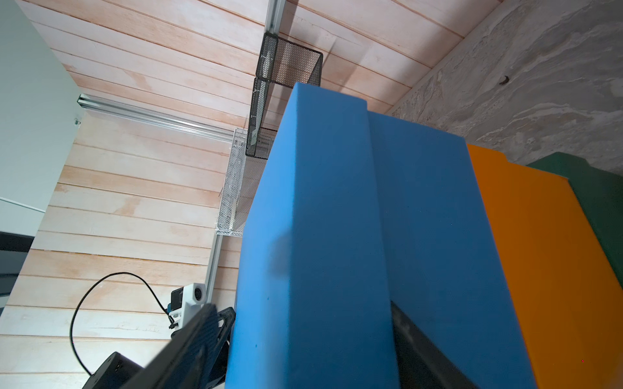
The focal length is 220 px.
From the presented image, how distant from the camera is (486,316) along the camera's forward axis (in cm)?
9.6

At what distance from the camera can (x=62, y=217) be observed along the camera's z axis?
0.603 meters

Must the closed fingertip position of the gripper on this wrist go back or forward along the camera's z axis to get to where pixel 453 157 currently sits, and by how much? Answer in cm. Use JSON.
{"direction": "forward", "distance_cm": 2.7}

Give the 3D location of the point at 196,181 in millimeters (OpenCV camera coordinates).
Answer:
(-346, -30, 731)

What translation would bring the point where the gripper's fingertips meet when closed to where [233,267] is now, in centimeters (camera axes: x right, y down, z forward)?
(-21.8, 18.5, 62.4)

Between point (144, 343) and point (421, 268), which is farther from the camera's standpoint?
point (144, 343)

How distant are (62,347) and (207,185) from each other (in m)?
0.507

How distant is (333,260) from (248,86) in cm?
64.3

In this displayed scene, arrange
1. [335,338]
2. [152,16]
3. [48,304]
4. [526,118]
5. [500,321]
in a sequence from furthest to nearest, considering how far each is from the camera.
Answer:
[48,304]
[152,16]
[526,118]
[500,321]
[335,338]

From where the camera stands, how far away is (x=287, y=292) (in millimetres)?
79

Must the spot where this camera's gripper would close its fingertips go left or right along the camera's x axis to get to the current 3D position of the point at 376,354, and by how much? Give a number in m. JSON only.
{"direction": "right", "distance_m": 0.026}

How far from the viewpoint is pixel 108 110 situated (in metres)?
0.691

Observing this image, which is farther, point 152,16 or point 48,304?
point 48,304

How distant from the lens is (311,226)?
0.085 m

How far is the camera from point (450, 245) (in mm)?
106

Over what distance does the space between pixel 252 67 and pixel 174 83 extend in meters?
0.250

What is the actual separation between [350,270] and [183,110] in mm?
822

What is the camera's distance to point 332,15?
0.449 m

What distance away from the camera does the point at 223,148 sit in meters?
0.785

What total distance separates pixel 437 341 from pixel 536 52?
1.449ft

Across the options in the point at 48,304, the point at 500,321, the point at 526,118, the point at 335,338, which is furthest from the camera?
the point at 48,304

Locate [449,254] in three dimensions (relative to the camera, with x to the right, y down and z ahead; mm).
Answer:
(72, 28, 104)

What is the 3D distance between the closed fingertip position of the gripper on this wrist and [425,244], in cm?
6.5

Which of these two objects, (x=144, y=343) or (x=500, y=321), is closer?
(x=500, y=321)

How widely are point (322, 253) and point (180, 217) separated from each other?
722 mm

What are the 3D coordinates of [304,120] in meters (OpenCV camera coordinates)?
(0.002, -0.030, 0.098)

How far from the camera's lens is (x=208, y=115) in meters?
0.750
